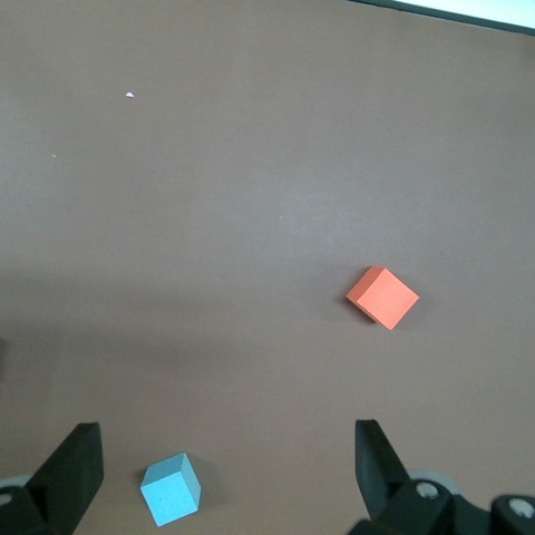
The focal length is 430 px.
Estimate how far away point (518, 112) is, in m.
0.620
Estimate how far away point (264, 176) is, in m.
0.615
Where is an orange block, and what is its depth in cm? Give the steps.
Location: (380, 294)
Edges: (361, 278), (403, 314)
Size in the image = √((403 - 361)² + (314 - 278)²) = 55 px
Physical size ≈ 7.5 cm
Distance = focal length × physical size / size in the image = 430 × 7.5 / 55 = 58.6 cm
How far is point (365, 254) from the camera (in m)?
0.626
